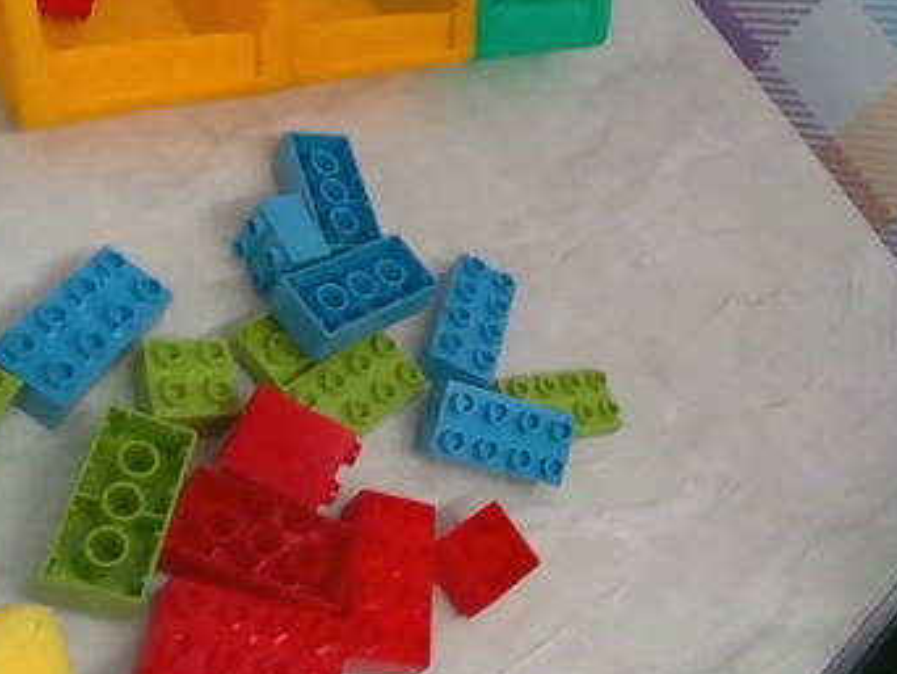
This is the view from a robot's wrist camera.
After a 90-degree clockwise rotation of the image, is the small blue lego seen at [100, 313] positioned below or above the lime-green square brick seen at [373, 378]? above
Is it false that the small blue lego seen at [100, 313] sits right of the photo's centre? yes
